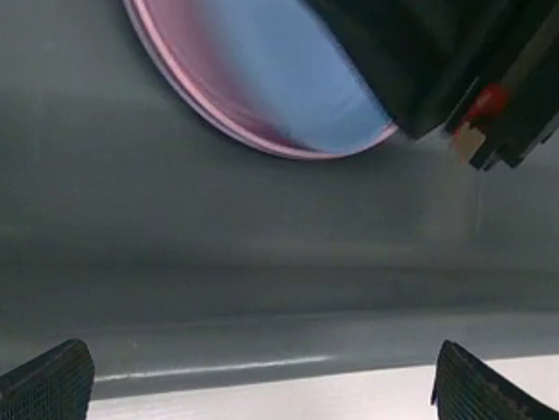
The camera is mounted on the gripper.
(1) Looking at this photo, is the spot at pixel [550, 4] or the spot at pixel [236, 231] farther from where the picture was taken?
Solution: The spot at pixel [236, 231]
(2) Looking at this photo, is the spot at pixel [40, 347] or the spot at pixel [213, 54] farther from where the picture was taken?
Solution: The spot at pixel [213, 54]
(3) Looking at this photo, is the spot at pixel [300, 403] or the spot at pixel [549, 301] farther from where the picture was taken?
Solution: The spot at pixel [300, 403]
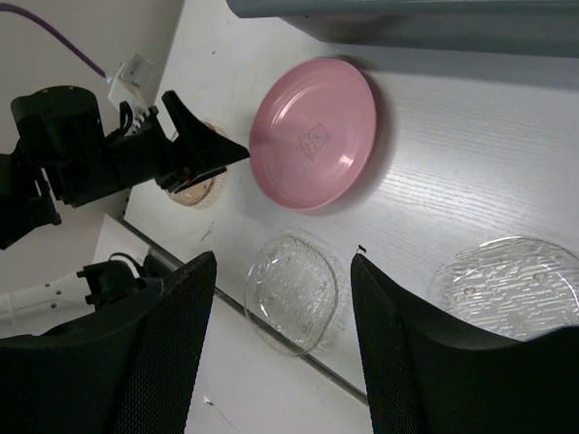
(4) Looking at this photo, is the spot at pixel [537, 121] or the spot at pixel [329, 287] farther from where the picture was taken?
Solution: The spot at pixel [329, 287]
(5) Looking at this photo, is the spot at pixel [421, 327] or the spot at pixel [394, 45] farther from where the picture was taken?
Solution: The spot at pixel [394, 45]
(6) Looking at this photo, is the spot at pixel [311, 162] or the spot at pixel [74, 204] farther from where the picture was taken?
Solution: The spot at pixel [311, 162]
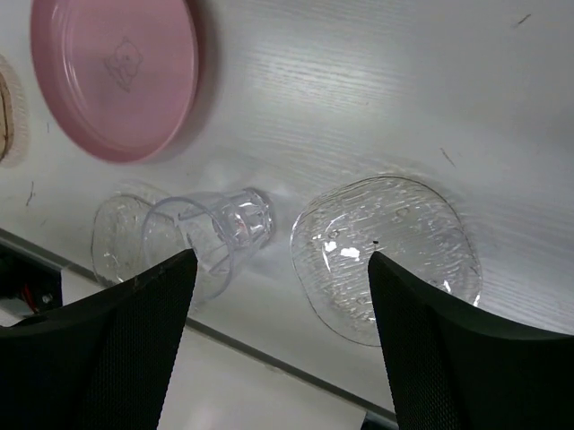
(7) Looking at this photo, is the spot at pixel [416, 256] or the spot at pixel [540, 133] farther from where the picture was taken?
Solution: The spot at pixel [416, 256]
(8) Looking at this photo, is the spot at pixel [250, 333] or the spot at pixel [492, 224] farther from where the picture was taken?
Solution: The spot at pixel [250, 333]
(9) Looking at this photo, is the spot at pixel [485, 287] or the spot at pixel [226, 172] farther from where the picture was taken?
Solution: The spot at pixel [226, 172]
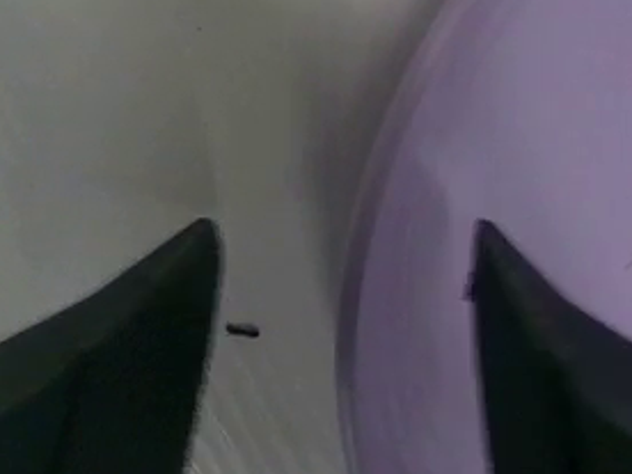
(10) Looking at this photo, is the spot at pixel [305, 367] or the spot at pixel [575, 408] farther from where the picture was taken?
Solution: The spot at pixel [305, 367]
